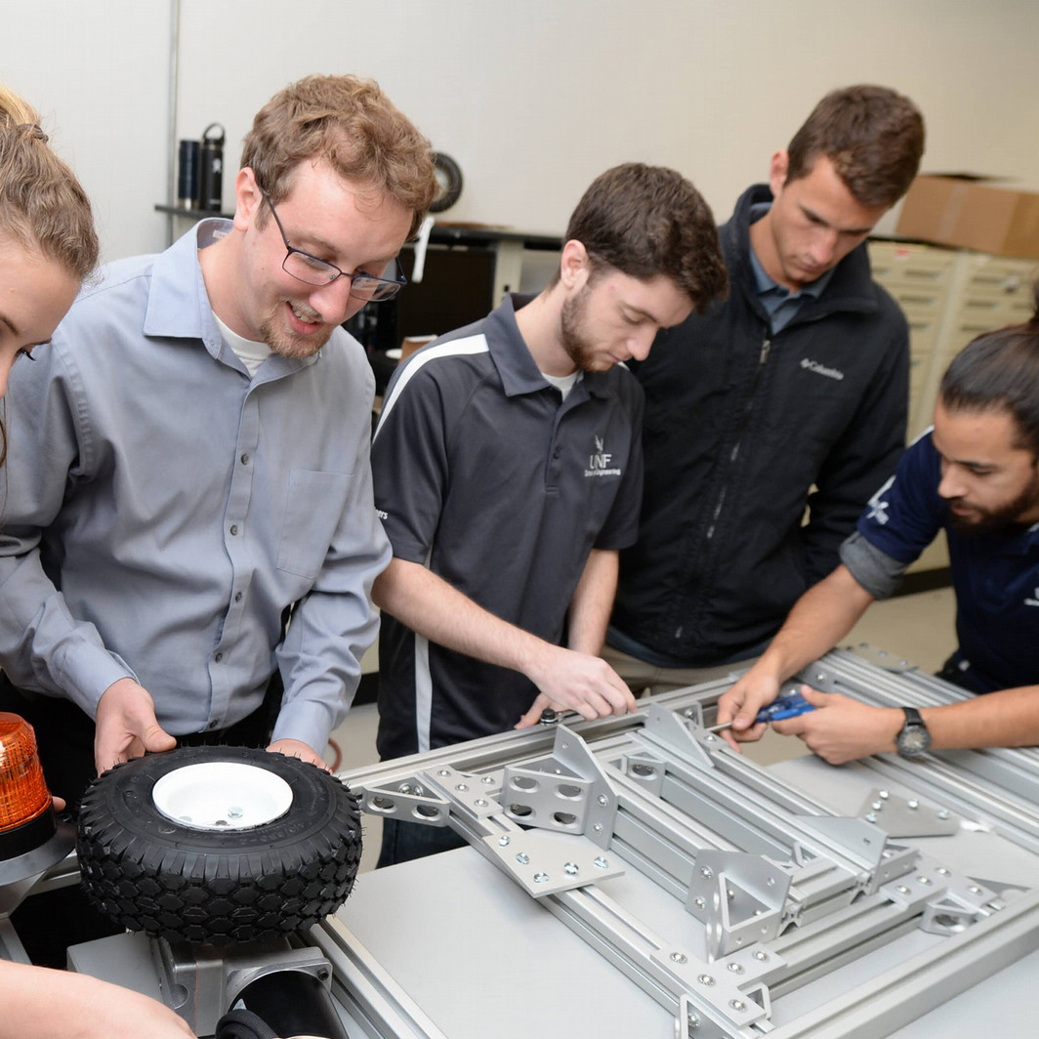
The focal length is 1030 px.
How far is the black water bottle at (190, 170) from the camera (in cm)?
301.2
